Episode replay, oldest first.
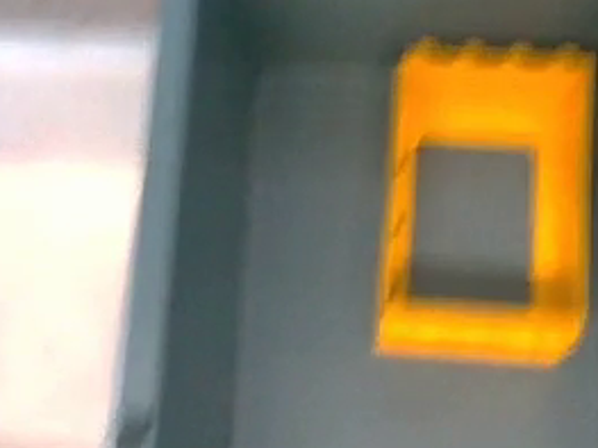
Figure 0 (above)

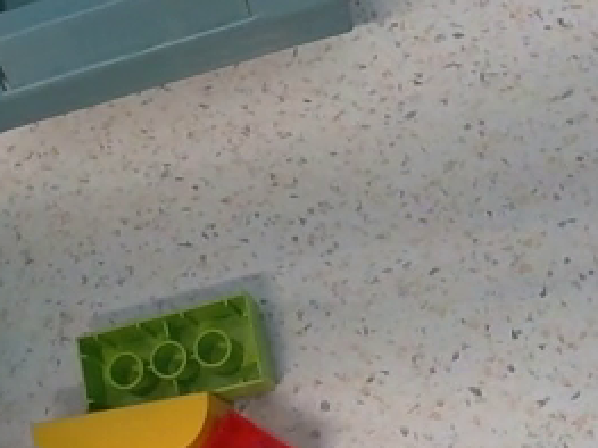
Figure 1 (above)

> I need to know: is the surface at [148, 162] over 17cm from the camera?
Yep
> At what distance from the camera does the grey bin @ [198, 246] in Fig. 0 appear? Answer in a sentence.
The grey bin @ [198, 246] in Fig. 0 appears at a camera distance of 25.4cm.
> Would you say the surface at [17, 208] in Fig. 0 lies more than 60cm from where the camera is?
Nope
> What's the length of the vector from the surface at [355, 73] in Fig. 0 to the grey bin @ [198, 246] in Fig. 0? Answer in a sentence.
Measured point to point, the surface at [355, 73] in Fig. 0 and the grey bin @ [198, 246] in Fig. 0 are 13.3cm apart.
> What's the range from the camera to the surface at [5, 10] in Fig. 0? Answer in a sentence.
Measured from the camera, the surface at [5, 10] in Fig. 0 is 38.7cm away.
